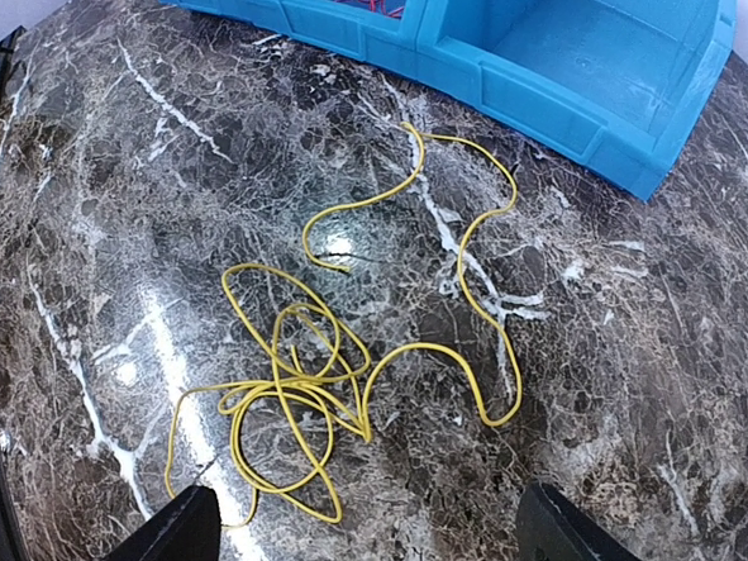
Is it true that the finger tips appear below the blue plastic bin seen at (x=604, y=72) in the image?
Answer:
Yes.
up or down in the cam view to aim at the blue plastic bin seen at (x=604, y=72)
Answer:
Up.
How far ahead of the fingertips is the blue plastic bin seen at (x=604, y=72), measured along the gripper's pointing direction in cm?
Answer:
About 24.4 centimetres.
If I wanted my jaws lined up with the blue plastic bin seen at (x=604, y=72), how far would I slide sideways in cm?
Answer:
17.5 centimetres to the right.
